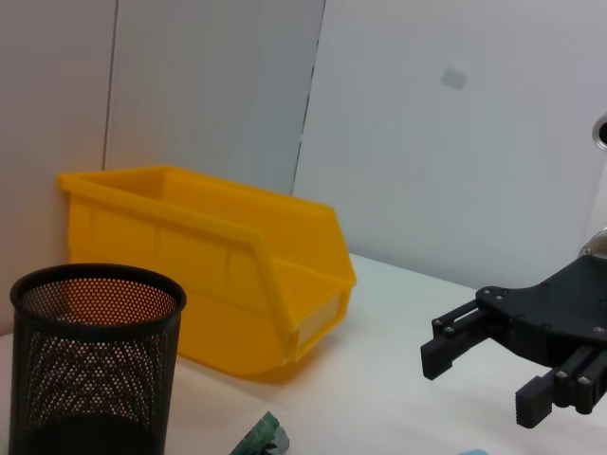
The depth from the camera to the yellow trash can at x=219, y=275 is 41.3 cm.
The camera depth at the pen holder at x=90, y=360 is 26.1 cm.
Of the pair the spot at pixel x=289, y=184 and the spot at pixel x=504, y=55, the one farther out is the spot at pixel x=289, y=184.
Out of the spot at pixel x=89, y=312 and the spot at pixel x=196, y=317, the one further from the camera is the spot at pixel x=196, y=317.
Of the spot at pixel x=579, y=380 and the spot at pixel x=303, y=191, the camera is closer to the spot at pixel x=579, y=380.
